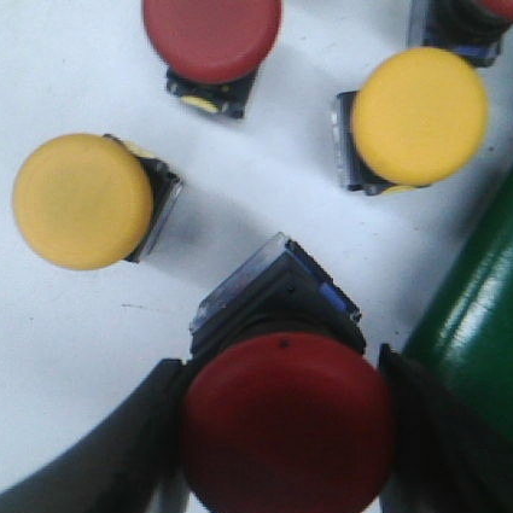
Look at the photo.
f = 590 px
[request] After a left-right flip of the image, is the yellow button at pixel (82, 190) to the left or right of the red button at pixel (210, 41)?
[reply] right
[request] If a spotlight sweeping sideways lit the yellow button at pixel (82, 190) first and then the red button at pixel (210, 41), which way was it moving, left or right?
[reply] right
